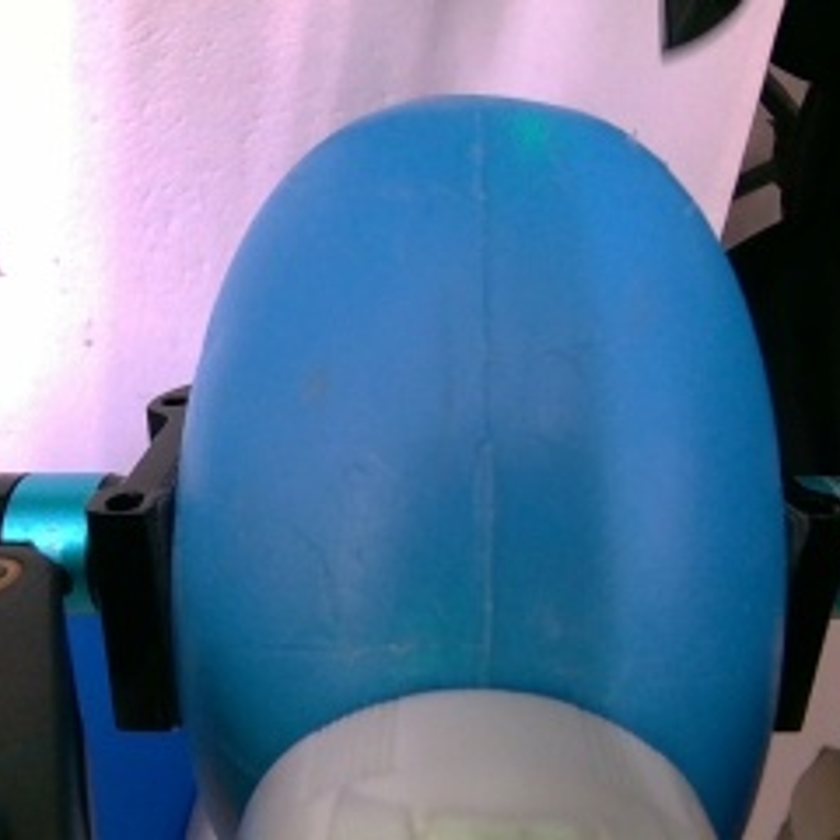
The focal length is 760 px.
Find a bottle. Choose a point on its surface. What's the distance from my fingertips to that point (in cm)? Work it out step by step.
Where the fingertips would meet: at (432, 470), depth ≈ 11.4 cm
Bottle: at (484, 439), depth ≈ 6.7 cm
Forward = object depth - fingertip depth = 6.7 - 11.4 = -4.7 cm
Right of the fingertips ≈ 0.1 cm
Down from the fingertips ≈ -0.6 cm
Distance = sqrt(forward^2 + right^2 + down^2) = sqrt((-4.7)^2 + 0.1^2 + (-0.6)^2) = 4.7 cm
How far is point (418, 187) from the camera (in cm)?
7.6
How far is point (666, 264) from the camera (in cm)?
7.5
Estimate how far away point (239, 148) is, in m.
0.260
